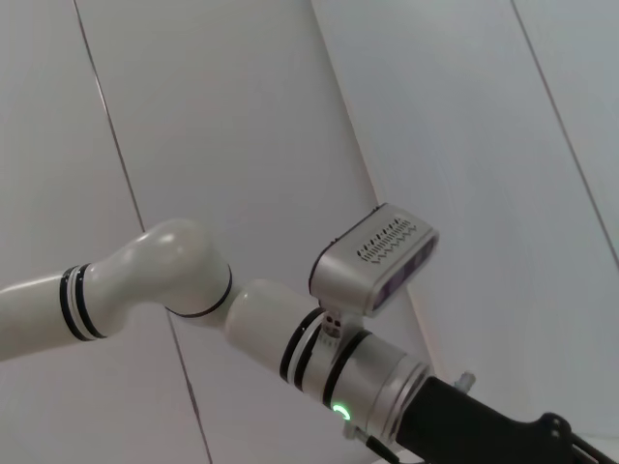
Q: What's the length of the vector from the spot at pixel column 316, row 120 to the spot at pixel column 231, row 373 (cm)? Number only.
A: 42.2
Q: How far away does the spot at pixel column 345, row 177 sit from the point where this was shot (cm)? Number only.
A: 96.1
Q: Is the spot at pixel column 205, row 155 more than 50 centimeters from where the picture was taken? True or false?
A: true
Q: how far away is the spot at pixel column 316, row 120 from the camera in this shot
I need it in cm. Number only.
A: 95.6
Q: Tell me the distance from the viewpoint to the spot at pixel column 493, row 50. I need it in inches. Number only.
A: 27.0
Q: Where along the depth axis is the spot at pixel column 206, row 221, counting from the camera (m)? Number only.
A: 0.885
